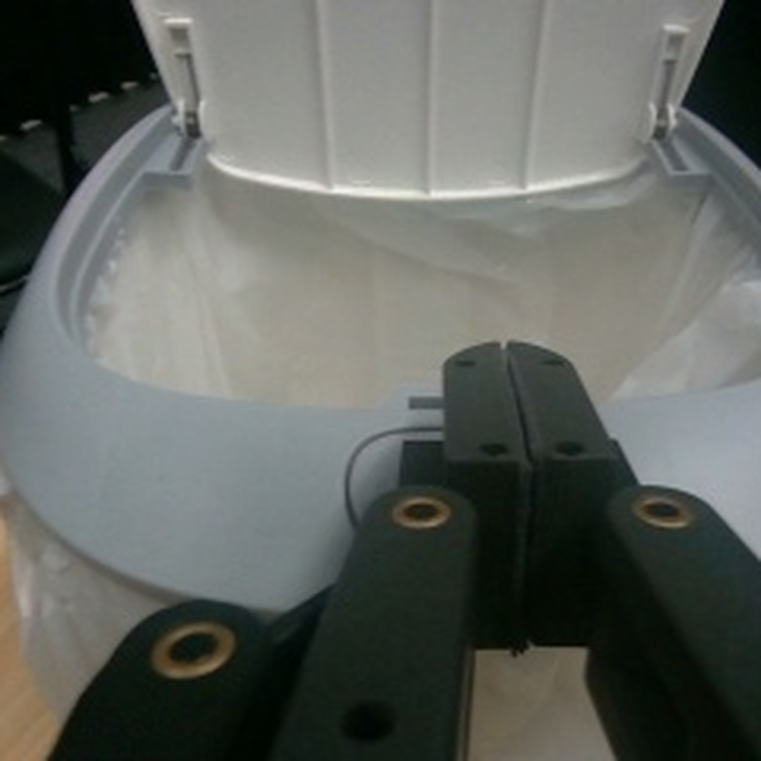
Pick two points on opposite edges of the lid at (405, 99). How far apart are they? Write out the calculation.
Actual size ≈ 15.4 cm
Edges: (172, 99), (680, 99)
Size in the image = 680 − 172 = 508 px
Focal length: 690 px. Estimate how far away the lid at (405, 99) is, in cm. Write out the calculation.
Distance from the camera = focal length × actual size ÷ size in the image = 690 × 15.4 ÷ 508 = 20.9 cm
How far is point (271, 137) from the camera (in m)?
0.22
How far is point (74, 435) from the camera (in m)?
0.12
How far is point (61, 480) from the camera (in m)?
0.11
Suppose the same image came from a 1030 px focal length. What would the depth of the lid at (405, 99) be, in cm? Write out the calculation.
Distance from the camera = focal length × actual size ÷ size in the image = 1030 × 15.4 ÷ 508 = 31.2 cm
